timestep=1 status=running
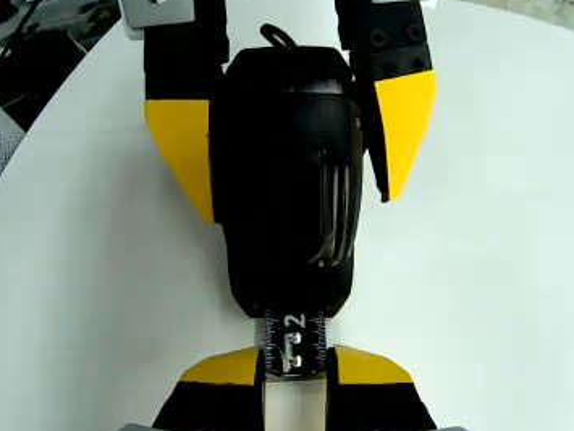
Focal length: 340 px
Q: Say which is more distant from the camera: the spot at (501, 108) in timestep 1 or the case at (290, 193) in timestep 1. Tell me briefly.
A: Farther: the spot at (501, 108) in timestep 1
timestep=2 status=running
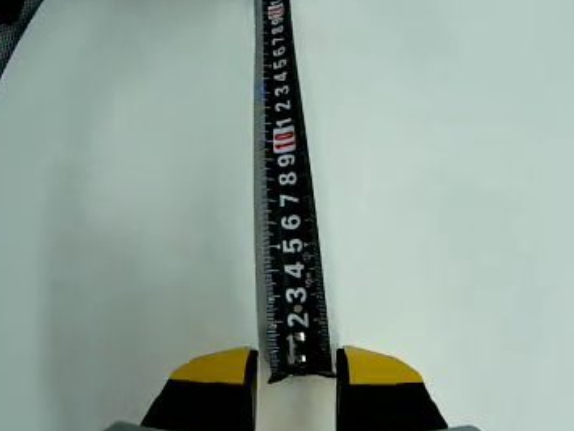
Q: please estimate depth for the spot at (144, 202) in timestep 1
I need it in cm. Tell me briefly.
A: Estimated at 17.9 centimeters.
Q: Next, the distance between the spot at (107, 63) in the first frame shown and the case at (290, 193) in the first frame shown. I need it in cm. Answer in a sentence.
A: It's about 29.8 centimeters.
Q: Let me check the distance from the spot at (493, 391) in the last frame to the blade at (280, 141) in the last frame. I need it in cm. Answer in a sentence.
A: I get 16.1 centimeters.
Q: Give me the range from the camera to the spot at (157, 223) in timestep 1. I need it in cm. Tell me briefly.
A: Depth: 17.1 centimeters.
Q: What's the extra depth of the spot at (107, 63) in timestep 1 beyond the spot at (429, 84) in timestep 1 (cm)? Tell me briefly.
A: Roughly 18.8 centimeters farther from the camera.
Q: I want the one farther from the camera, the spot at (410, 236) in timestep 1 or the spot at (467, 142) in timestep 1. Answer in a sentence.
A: The spot at (467, 142) in timestep 1 lies farther out.
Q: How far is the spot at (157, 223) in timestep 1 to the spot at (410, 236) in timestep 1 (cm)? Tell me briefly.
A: 12.8 centimeters
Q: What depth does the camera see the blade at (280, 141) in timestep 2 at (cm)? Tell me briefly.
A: Maybe 15.6 centimeters.
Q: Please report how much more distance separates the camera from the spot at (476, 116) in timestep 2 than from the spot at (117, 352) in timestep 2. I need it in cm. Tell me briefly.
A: Estimated 3.9 centimeters.
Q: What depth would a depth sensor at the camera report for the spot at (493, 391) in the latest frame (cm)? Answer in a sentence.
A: I'd say 12.7 centimeters.
